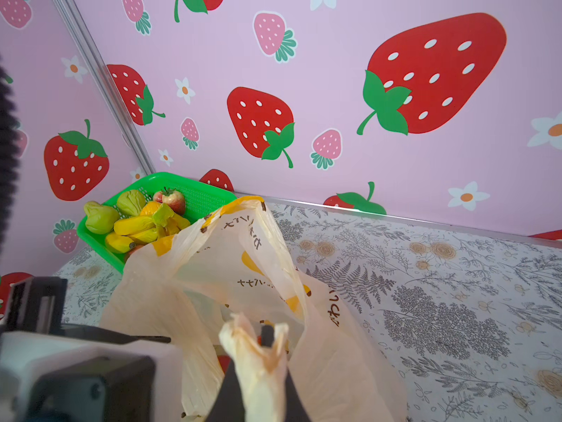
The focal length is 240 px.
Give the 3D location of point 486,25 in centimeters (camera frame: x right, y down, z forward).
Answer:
(28.7, -24.6, 35.9)

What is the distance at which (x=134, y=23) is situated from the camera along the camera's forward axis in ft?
1.758

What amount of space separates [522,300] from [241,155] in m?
0.610

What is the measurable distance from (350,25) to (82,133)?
2.422ft

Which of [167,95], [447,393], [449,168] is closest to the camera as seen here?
[447,393]

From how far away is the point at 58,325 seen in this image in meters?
0.127

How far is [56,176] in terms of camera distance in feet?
1.922

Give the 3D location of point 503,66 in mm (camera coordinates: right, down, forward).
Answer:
(325, -200, 378)

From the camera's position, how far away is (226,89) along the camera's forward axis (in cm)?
56.0

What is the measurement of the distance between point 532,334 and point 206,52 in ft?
2.427

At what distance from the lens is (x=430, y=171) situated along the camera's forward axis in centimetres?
50.3

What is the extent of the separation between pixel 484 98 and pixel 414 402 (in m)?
0.432

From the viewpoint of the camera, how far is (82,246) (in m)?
0.669

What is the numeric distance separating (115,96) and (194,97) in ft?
0.986

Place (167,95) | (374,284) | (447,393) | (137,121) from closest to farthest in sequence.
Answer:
(447,393) → (374,284) → (167,95) → (137,121)

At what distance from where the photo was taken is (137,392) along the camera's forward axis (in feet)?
0.260

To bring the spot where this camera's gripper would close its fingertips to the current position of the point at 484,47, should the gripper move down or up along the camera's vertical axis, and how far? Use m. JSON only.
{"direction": "up", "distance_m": 0.273}

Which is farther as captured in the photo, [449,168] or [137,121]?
[137,121]

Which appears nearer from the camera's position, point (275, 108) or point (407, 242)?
point (407, 242)

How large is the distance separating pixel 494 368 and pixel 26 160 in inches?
38.74

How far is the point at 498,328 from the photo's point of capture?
380 mm

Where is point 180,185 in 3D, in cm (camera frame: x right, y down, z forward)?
(-28.1, -6.7, 62.7)

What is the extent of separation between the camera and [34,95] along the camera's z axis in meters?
0.522

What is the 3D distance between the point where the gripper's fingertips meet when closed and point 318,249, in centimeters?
43.6

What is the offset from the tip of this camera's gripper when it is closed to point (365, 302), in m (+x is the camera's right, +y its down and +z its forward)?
(0.152, 0.098, 0.331)

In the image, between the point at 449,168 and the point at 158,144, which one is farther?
the point at 158,144

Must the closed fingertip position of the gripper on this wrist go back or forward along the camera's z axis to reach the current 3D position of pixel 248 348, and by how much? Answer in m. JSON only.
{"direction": "back", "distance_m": 0.017}
